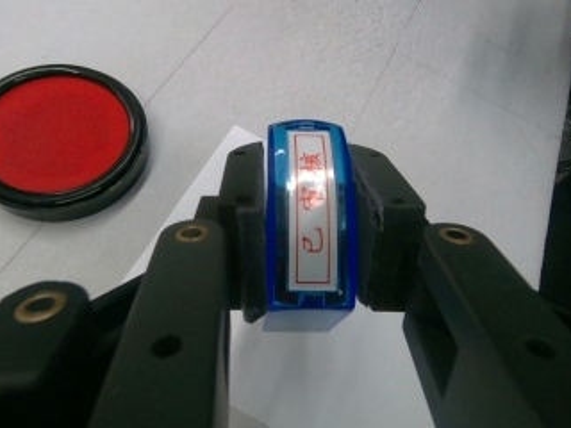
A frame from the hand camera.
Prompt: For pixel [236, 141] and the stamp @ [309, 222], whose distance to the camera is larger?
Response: pixel [236, 141]

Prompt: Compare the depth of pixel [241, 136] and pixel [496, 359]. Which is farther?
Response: pixel [241, 136]

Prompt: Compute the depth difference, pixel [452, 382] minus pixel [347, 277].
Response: approx. -2.4 cm

